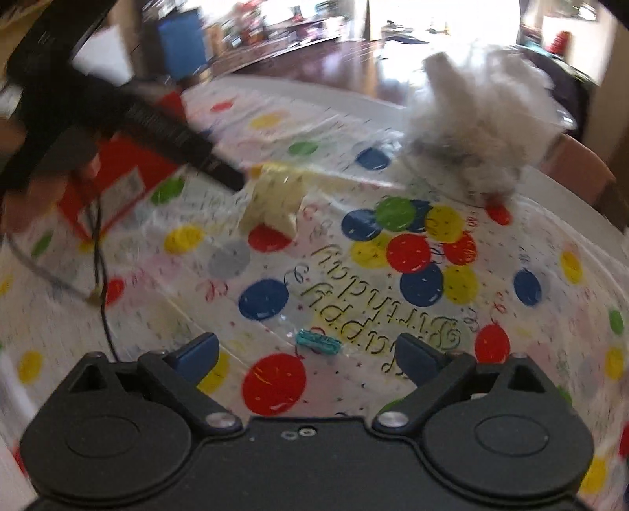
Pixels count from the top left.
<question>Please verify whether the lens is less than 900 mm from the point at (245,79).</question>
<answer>yep</answer>
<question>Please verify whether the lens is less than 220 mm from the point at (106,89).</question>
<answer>yep</answer>
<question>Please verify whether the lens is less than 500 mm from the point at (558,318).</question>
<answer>yep</answer>
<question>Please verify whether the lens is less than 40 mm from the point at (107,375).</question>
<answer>nope</answer>
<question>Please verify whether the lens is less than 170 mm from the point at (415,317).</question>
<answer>nope</answer>
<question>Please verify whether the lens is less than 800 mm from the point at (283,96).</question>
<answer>yep</answer>
